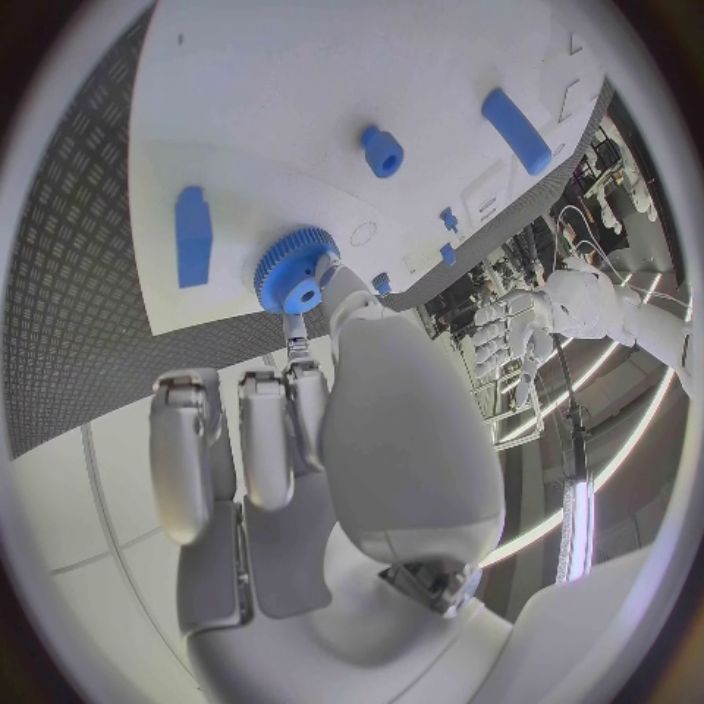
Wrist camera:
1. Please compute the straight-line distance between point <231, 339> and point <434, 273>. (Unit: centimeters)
38.8
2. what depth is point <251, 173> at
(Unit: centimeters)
6.2
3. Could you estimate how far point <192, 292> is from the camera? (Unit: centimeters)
9.7
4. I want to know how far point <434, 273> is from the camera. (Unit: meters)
0.385
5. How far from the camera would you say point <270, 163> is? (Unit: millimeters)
63
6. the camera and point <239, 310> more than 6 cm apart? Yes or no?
Yes
